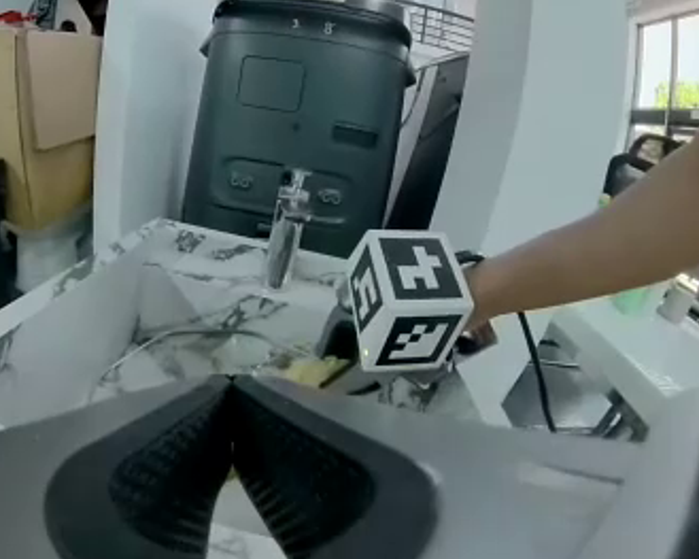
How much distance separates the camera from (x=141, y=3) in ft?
1.536

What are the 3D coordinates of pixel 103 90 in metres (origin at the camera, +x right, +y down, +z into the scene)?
(-0.577, -0.463, 0.535)

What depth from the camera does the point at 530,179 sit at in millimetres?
514

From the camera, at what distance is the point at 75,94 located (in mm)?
466

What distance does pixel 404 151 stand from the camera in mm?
1151

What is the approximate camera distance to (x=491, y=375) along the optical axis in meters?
0.685

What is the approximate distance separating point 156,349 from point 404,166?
1.028 metres

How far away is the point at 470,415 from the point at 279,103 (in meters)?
0.722

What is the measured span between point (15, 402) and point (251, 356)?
1.068 feet

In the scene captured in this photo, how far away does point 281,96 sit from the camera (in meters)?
0.686

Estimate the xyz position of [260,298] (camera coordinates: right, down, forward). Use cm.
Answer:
(-12.1, 2.9, 43.8)

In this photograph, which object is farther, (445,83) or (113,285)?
(445,83)

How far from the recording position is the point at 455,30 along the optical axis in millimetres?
4847

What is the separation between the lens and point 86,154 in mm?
584

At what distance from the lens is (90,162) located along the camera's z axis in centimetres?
61.3

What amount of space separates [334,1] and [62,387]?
0.858 m

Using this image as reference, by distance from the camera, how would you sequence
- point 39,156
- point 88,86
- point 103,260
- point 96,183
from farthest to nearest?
point 96,183 > point 88,86 > point 39,156 > point 103,260

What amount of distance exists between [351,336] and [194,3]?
111.0 cm

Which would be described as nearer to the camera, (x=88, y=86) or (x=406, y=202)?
(x=88, y=86)

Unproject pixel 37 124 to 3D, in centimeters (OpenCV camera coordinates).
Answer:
(-60.9, -30.4, 38.7)

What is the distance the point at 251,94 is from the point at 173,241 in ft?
1.482

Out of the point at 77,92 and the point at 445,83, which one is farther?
the point at 445,83

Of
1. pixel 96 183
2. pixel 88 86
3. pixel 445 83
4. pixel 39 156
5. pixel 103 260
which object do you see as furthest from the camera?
pixel 445 83
